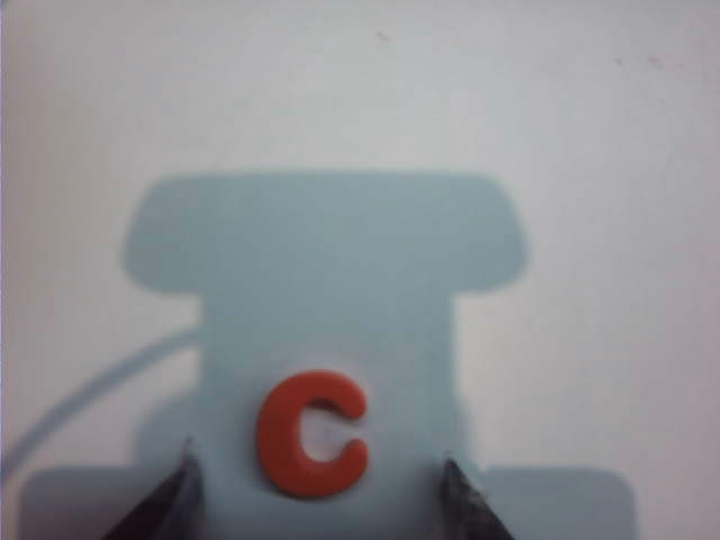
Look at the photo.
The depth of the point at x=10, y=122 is 10.8 centimetres.
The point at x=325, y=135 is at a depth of 10.9 centimetres.
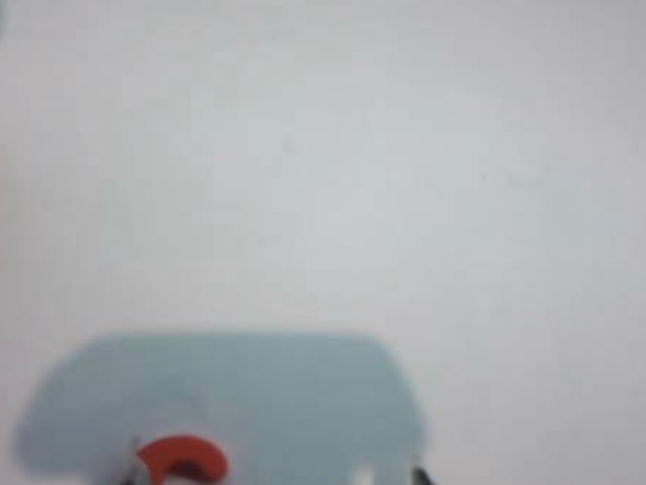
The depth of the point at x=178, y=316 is 15.0 centimetres.
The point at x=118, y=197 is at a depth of 15.9 centimetres.
